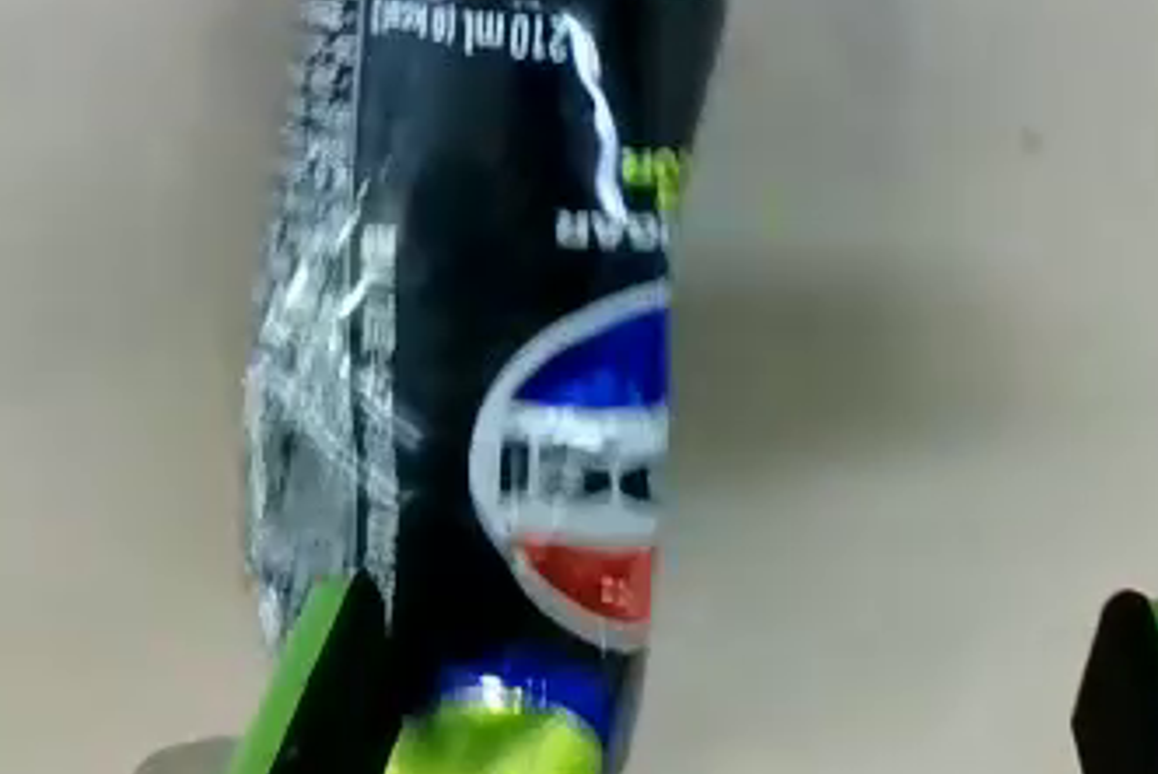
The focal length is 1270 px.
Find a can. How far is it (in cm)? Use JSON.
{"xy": [498, 75], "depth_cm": 13.6}
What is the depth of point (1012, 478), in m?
0.240
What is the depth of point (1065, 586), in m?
0.252
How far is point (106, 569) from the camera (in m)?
0.185
